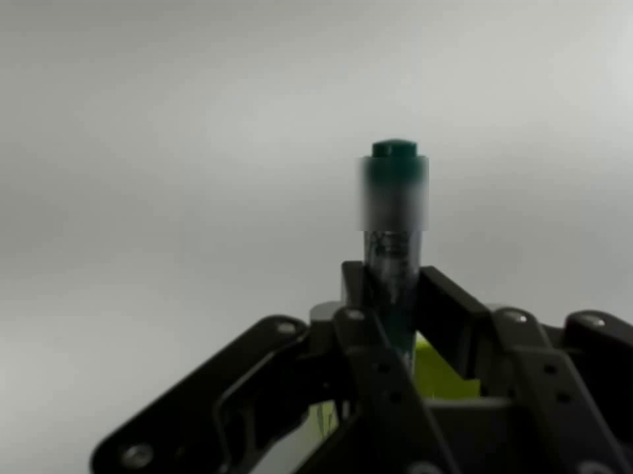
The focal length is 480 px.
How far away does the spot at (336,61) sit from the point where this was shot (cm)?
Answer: 33.9 centimeters
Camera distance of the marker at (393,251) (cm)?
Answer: 15.0 centimeters
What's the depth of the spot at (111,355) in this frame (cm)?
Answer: 28.9 centimeters
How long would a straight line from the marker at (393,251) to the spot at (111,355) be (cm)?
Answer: 21.3 centimeters
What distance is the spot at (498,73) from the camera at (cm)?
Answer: 35.9 centimeters
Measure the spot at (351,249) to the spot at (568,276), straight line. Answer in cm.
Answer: 15.9 centimeters
